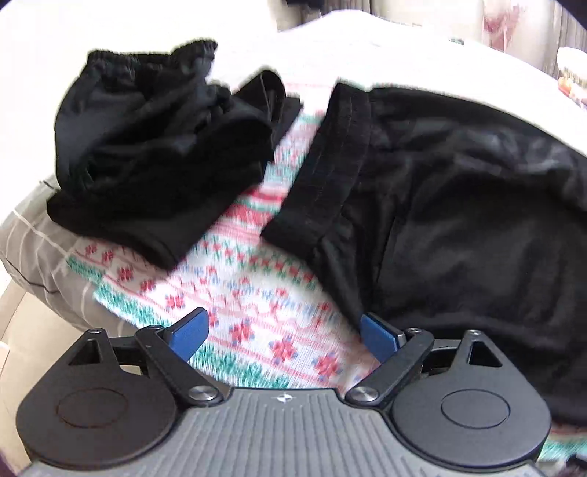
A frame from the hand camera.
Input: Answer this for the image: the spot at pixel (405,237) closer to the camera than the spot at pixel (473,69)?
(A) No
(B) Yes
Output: (B)
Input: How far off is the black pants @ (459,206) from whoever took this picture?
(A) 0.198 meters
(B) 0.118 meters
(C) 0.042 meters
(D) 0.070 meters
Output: (A)
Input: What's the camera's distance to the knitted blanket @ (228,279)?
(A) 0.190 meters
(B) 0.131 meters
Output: (A)
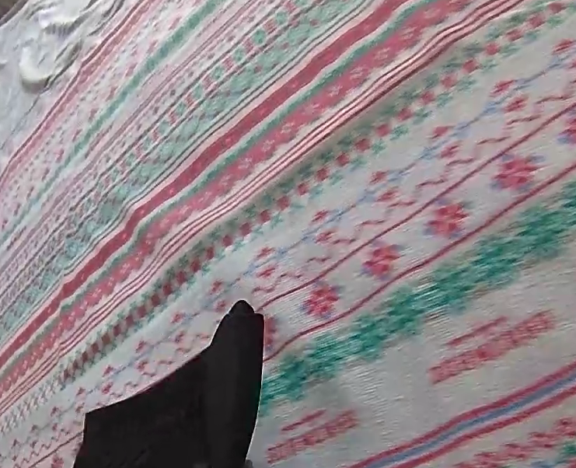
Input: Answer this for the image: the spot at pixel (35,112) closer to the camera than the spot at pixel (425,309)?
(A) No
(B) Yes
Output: (A)
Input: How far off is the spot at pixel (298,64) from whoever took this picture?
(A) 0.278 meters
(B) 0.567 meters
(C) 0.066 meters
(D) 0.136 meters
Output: (A)
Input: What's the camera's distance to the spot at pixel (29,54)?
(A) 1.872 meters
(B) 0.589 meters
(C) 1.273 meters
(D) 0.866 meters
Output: (D)
